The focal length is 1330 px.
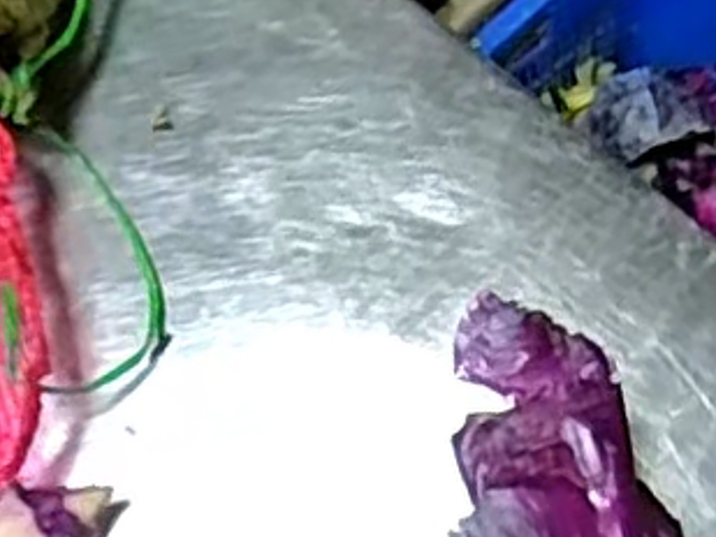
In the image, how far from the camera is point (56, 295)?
0.52 metres

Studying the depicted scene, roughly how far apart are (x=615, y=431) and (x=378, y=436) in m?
0.10

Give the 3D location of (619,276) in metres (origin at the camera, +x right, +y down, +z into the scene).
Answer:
(0.099, 0.003, 0.496)

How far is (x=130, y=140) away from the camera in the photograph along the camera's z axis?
0.54m

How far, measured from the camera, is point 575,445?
1.411 feet

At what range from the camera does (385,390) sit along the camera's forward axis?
49.4cm

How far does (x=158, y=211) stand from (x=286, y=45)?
84mm

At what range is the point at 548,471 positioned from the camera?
0.44m

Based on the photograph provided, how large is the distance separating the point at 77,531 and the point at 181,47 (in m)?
0.20

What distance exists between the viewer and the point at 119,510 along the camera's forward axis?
1.625ft

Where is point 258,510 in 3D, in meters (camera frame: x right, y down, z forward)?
(-0.037, 0.090, 0.497)

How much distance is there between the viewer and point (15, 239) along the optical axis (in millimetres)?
487

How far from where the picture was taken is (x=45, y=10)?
52.5cm

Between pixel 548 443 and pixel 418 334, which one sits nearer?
pixel 548 443

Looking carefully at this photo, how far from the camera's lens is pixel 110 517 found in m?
0.49

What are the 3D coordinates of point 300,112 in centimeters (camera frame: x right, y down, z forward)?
(-2.1, -6.1, 53.8)

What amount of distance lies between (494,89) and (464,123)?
0.02 metres

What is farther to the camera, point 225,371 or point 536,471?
point 225,371

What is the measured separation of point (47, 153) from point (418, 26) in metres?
0.15

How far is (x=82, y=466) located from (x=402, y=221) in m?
0.15
